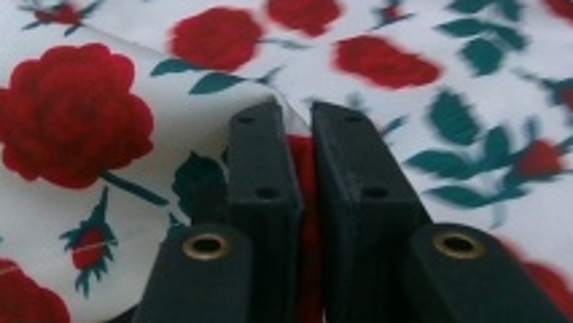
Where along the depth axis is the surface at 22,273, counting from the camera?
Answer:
From where the picture was taken, the surface at 22,273 is about 5.4 in away.
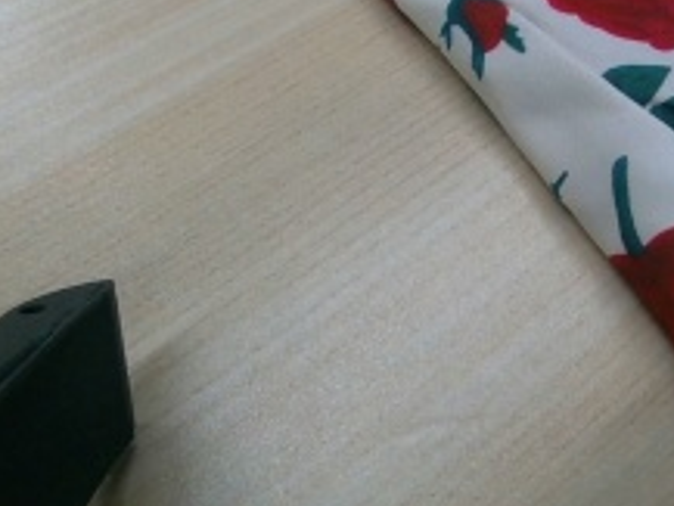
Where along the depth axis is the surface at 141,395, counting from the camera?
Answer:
From where the picture was taken, the surface at 141,395 is about 3.9 in away.
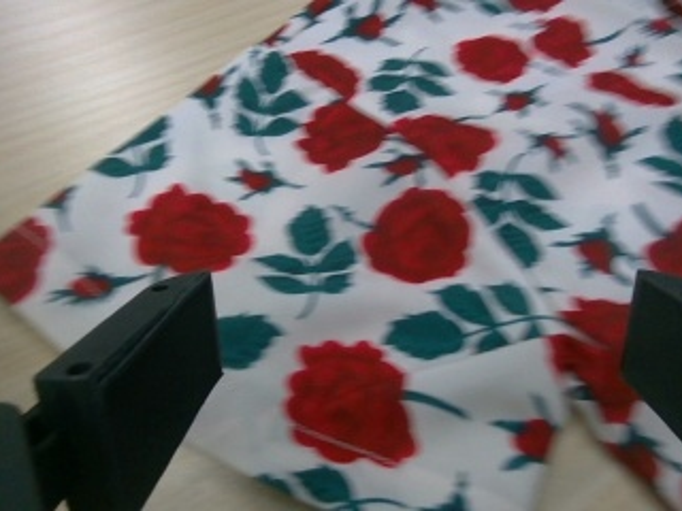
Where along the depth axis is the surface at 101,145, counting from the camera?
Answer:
From where the picture was taken, the surface at 101,145 is about 6.7 in away.
